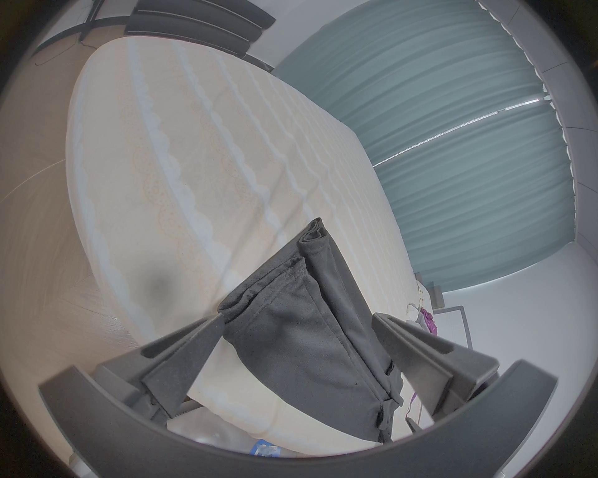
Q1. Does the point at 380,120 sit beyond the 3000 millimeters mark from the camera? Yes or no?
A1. No.

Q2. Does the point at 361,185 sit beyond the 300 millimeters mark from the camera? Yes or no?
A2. Yes.

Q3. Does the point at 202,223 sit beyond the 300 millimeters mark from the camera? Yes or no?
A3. No.

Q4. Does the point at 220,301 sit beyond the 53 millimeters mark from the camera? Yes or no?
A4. Yes.

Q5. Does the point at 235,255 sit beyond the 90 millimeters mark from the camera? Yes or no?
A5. Yes.

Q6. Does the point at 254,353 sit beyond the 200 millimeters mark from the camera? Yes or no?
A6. No.

